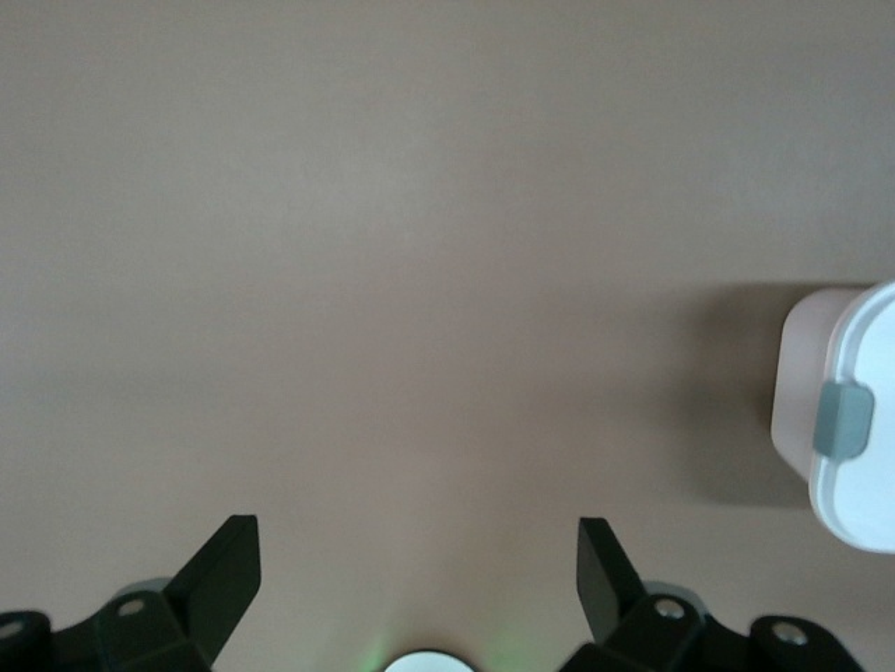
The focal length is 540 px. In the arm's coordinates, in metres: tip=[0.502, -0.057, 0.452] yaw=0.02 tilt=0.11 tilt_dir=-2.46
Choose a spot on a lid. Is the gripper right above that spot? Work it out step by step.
Lid: at (853, 475)
Spot straight below the gripper: (479, 333)
Error right in the picture: about 0.316 m
Error up in the picture: about -0.098 m
Picture right, in the arm's axes = (cos(yaw), sin(yaw)) = (cos(0.02), sin(0.02)) = (1.000, 0.020)
Picture up, in the arm's axes = (-sin(yaw), cos(yaw)) = (-0.020, 1.000)
Move = error right * picture right + error up * picture up = 0.316 * (1.000, 0.020) + (-0.098) * (-0.020, 1.000) = (0.318, -0.092) m
Goal = tip + move = (0.502, -0.057) + (0.318, -0.092) = (0.820, -0.149) m
Length of the move = sqrt(0.318^2 + (-0.092)^2) = 0.331 m
Lined up (within 0.02 m)? 0.331 >= 0.02, so no
